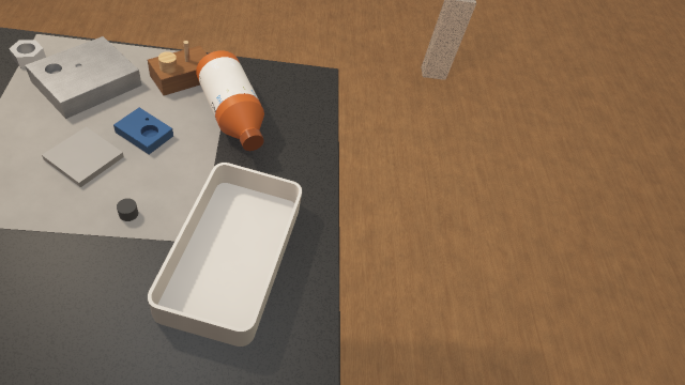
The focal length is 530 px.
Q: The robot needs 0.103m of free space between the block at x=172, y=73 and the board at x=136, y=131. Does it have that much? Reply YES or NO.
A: NO
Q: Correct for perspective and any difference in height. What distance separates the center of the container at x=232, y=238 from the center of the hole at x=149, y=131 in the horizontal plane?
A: Approximately 0.220m
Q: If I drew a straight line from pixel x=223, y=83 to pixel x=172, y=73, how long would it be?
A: Approximately 0.097m
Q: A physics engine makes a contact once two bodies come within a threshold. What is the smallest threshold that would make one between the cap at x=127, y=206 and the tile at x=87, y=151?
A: Approximately 0.062m
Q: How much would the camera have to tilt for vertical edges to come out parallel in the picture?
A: Approximately 51 deg
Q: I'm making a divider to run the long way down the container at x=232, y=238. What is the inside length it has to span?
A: Approximately 0.203m
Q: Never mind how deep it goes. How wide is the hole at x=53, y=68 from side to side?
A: Approximately 0.022m
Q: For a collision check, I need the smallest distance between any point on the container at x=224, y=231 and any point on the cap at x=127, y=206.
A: Approximately 0.070m
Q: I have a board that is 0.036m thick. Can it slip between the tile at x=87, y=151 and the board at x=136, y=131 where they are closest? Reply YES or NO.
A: NO
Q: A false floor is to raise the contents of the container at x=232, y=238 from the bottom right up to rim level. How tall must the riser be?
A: Approximately 0.037m
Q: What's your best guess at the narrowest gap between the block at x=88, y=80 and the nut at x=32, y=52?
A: Approximately 0.023m
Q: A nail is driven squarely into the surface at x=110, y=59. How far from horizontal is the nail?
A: Approximately 90 deg
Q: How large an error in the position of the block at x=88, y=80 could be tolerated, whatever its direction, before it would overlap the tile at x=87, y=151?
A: Approximately 0.038m
